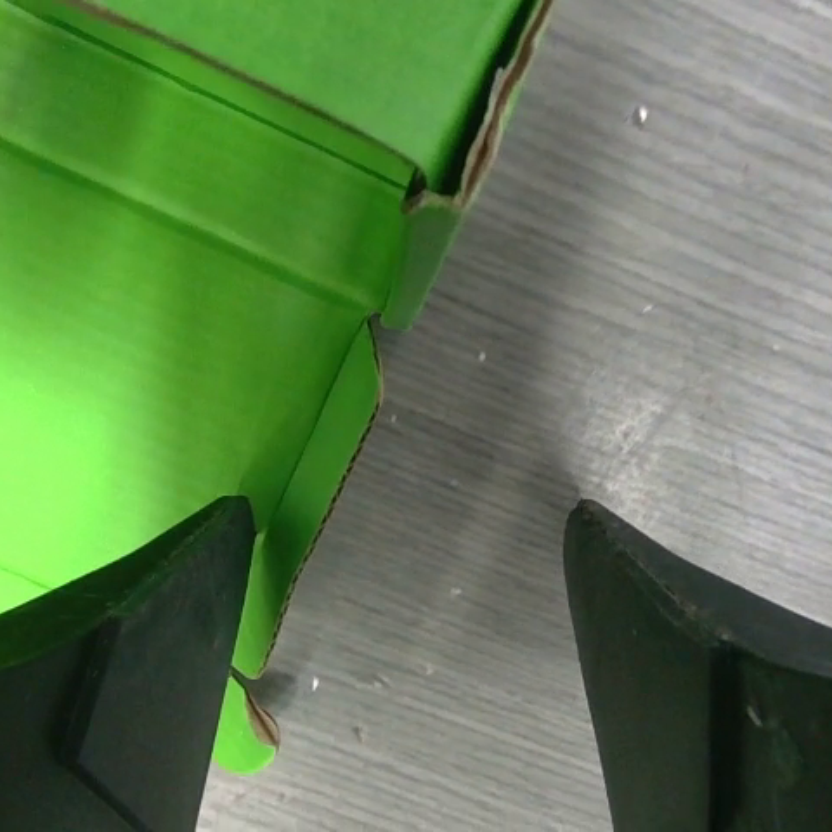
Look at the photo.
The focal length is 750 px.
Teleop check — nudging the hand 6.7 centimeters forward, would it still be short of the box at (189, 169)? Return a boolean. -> False
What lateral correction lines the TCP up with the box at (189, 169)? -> Close to 0.039 meters to the left.
